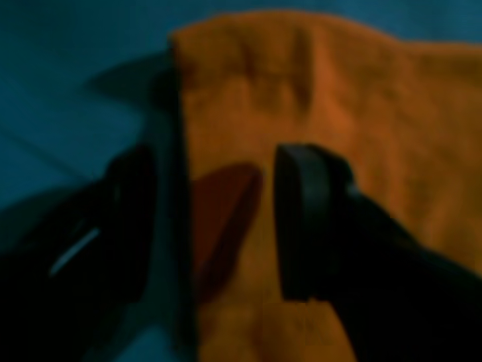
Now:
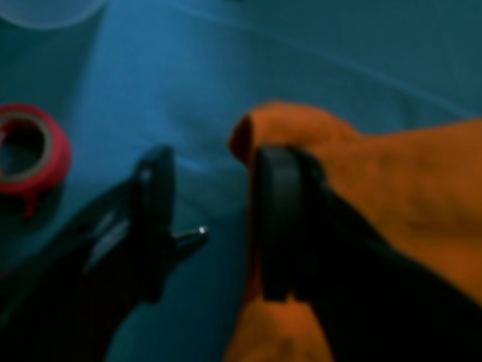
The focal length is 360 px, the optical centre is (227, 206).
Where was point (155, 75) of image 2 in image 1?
out of view
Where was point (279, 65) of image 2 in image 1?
out of view
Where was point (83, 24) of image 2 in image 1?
out of view
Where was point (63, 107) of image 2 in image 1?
out of view
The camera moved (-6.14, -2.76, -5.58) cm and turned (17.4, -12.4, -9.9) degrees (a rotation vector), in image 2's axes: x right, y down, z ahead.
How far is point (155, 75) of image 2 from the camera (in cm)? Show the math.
In image 1: out of view, so can't triangulate
Depth by eye ≈ 20.7 cm
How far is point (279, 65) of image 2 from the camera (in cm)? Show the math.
In image 1: out of view, so can't triangulate
Depth by eye ≈ 21.1 cm
